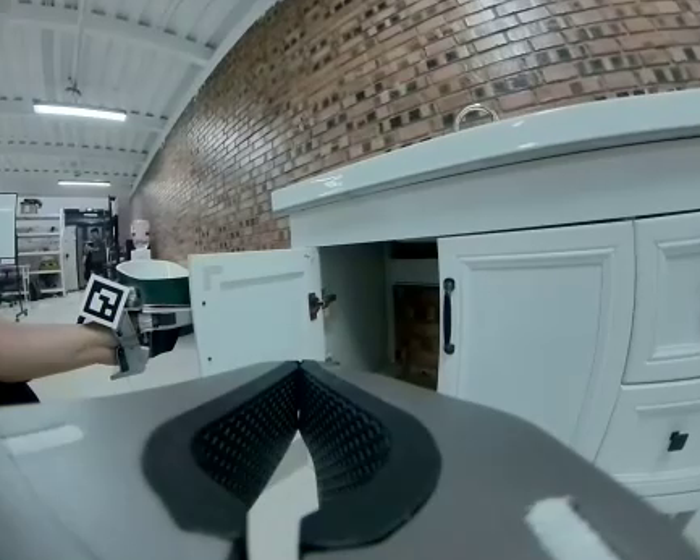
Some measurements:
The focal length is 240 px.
[request] Guess how far the open door at 257,309 is from the lens. Use a full sentence.
[reply] The camera sees the open door at 257,309 at a depth of 0.436 m.
[request] Tell me the distance between the camera and the spot at 267,16. Use a full sentence.
[reply] The spot at 267,16 has a depth from the camera of 1.124 m.
[request] How much further from the lens than the spot at 374,272 is the spot at 207,46? Use a full sentence.
[reply] The additional distance from the camera to the spot at 207,46, beyond the spot at 374,272, is 0.735 m.
